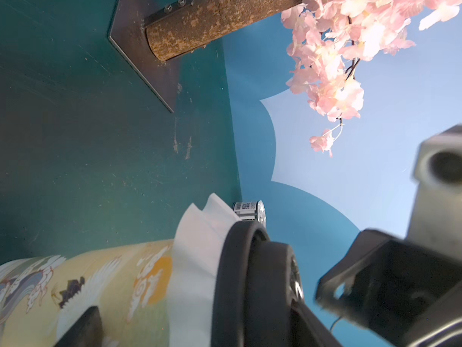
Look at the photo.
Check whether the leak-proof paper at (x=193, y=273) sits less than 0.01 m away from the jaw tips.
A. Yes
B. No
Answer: B. No
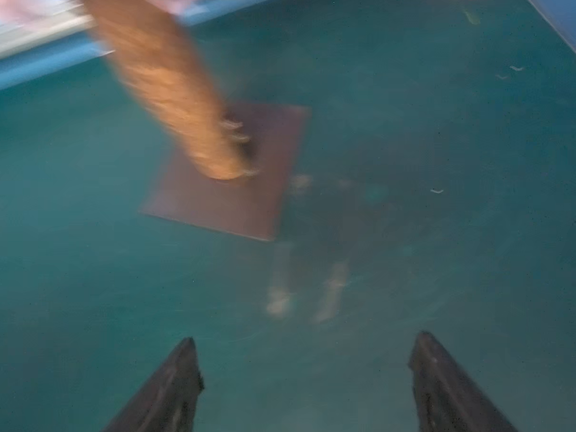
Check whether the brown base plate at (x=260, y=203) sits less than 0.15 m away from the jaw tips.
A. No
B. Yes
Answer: A. No
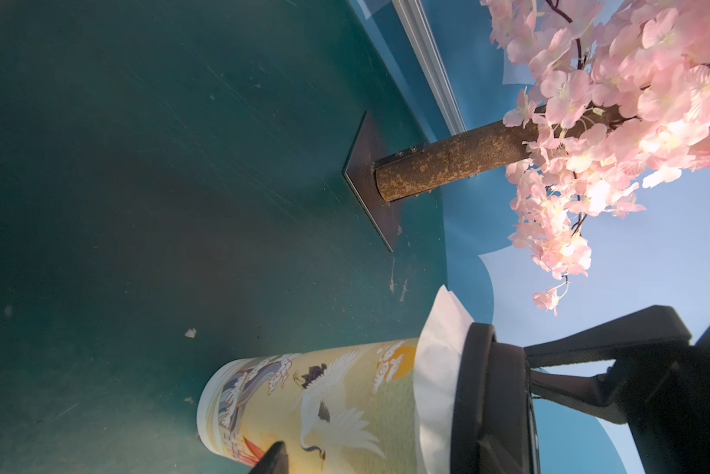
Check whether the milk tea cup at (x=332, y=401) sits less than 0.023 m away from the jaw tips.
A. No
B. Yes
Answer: A. No
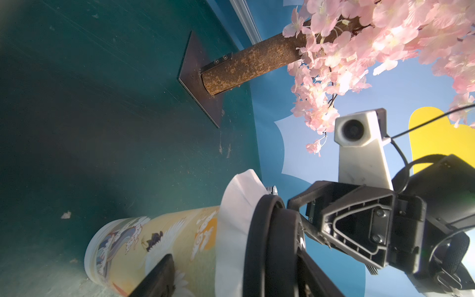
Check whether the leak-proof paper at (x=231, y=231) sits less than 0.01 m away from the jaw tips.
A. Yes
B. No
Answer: B. No
